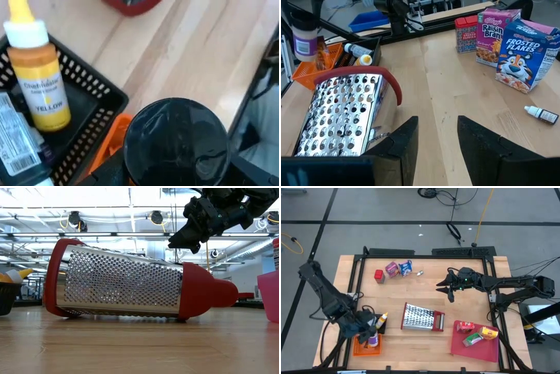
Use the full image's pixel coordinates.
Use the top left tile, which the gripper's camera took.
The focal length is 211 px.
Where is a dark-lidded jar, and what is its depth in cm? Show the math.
Position in the image: (176, 151)
Endpoints: (126, 166), (227, 137)
Size in pixels = √((227 - 126)² + (166 - 137)²) = 105 px
Actual size ≈ 3.9 cm
Depth = focal length × actual size / size in pixels = 211 × 3.9 / 105 = 7.8 cm
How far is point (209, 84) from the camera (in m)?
0.318
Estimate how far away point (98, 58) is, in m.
0.242
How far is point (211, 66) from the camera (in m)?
0.317
